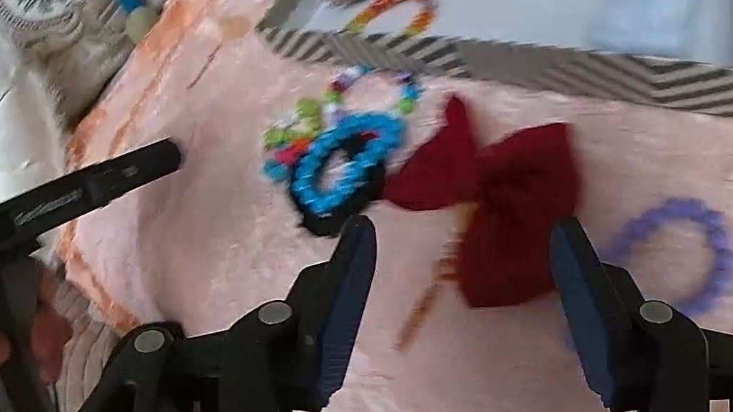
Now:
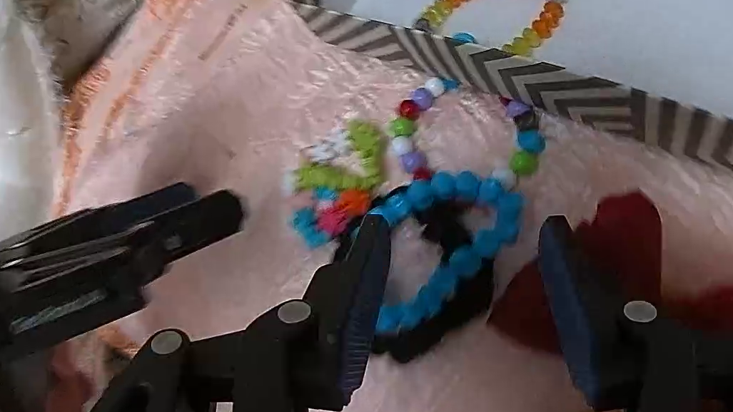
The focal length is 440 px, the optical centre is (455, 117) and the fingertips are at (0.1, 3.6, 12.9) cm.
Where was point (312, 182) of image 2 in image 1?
[275, 140]
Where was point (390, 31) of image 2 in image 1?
[320, 36]
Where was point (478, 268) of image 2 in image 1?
[376, 161]
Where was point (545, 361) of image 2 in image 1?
[424, 217]
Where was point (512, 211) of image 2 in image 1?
[396, 130]
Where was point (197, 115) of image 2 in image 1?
[188, 126]
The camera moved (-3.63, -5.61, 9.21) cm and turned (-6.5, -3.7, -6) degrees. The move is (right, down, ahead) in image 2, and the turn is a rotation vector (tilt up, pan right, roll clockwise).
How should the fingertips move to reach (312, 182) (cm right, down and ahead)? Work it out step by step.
In image 1: (275, 140)
Lens distortion: small
Corrected for the turn = (275, 140) rotated by (6.5, 3.7, 6) degrees = (308, 73)
Shift in y = 73 - 182 = -109 px
Pixels from centre = 73 - 117 = -44 px
Depth = (focal length * move down - pixels from centre * move ahead) / shift = (440 * (-5.61) - (-44) * 9.21) / (-109) = (-2468.4 - (-405.24)) / (-109) = -2063.16 / (-109) = 18.9 cm
Right of the camera ≈ -6.4 cm
Down from the camera ≈ 3.0 cm
From the fingertips = (right, down, depth) - fingertips = (-6.4, 3.0, 18.9) - (0.1, 3.6, 12.9) = (-6.5, -0.6, 6.0) cm
Between the fingers? no
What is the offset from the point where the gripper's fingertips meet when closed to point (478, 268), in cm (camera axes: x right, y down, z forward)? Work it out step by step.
In image 1: (376, 161)
Lens distortion: small
Corrected for the turn = (376, 161) rotated by (6.5, 3.7, 6) degrees = (404, 104)
Shift in y = 104 - 268 = -164 px
Pixels from centre = 104 - 117 = -13 px
Depth = (focal length * move down - pixels from centre * move ahead) / shift = (440 * (-5.61) - (-13) * 9.21) / (-164) = (-2468.4 - (-119.73)) / (-164) = -2348.67 / (-164) = 14.3 cm
Right of the camera ≈ 0.8 cm
Down from the camera ≈ 5.1 cm
From the fingertips = (right, down, depth) - fingertips = (0.8, 5.1, 14.3) - (0.1, 3.6, 12.9) = (0.7, 1.5, 1.4) cm
Between the fingers? maybe
